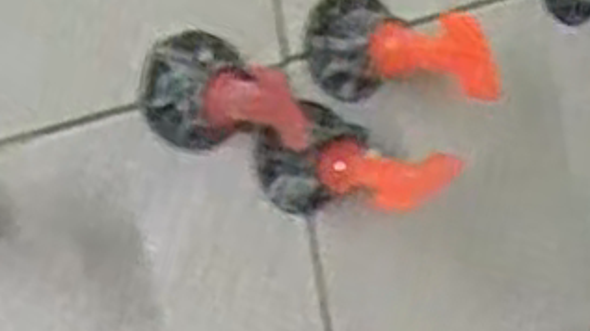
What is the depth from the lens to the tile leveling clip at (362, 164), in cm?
34.0
